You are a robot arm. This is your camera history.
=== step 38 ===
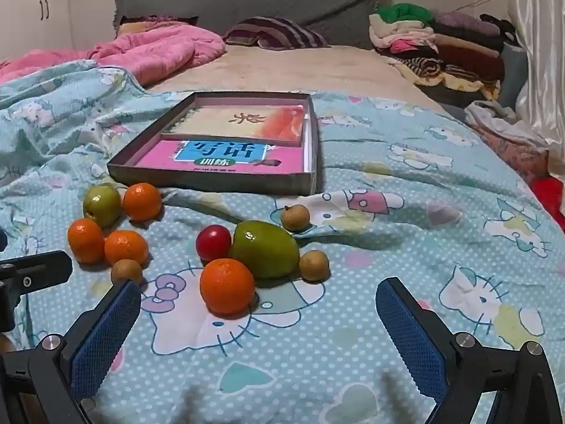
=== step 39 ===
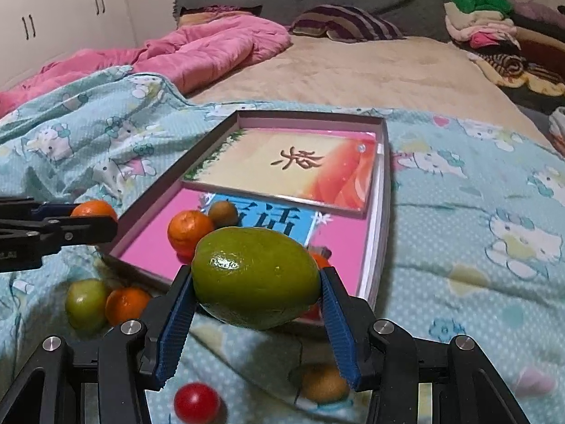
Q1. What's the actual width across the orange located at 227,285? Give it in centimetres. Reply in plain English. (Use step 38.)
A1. The orange located at 227,285 measures 3.7 centimetres across.

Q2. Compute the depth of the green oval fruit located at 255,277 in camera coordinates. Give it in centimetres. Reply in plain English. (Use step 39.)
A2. The estimated depth of the green oval fruit located at 255,277 from the camera is 10.0 centimetres.

